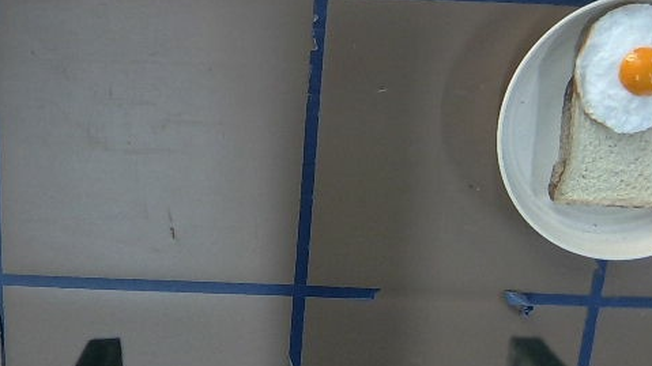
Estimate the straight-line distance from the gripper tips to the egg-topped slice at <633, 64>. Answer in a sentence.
The distance separating the egg-topped slice at <633, 64> from the fingertips is 15.4 in.

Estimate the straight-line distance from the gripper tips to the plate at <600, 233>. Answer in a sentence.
The distance separating the plate at <600, 233> from the fingertips is 16.5 in.

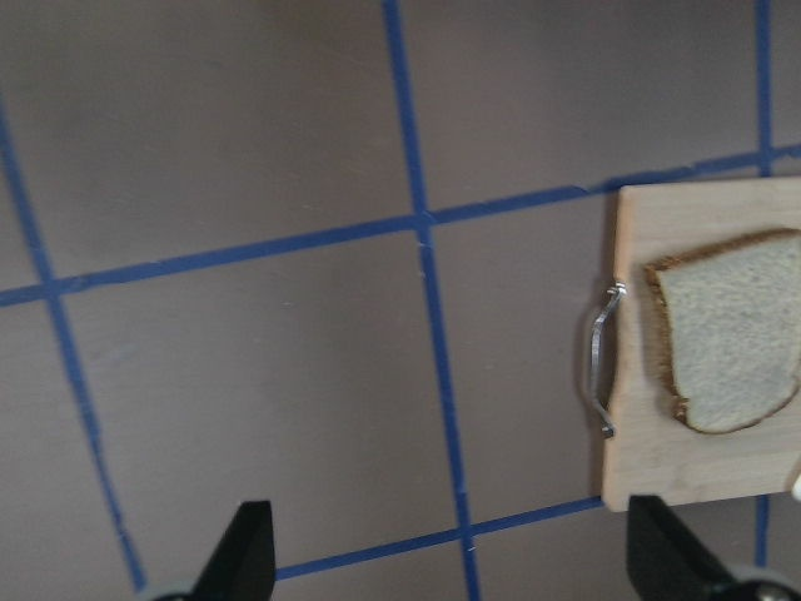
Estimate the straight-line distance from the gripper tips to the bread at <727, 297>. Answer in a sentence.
The distance separating the bread at <727, 297> from the fingertips is 12.6 in.

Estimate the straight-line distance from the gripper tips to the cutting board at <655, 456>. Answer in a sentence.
The distance separating the cutting board at <655, 456> from the fingertips is 13.0 in.

